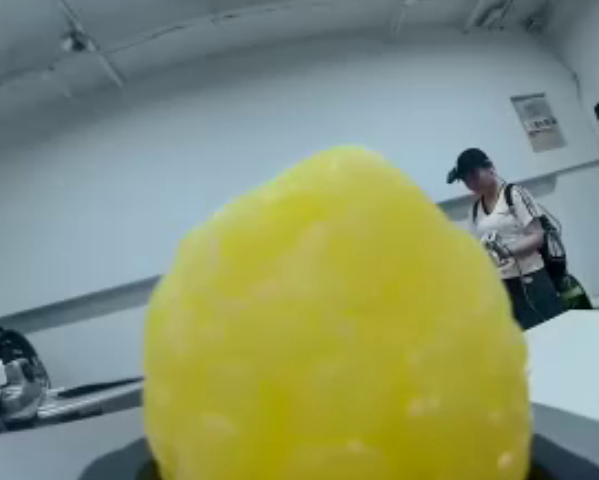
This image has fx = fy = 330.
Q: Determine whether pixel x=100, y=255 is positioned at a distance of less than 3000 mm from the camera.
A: yep
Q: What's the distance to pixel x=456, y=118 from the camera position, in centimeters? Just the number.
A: 243.7
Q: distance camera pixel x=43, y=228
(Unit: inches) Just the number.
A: 90.1
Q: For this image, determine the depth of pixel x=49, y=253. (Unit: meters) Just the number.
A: 2.264
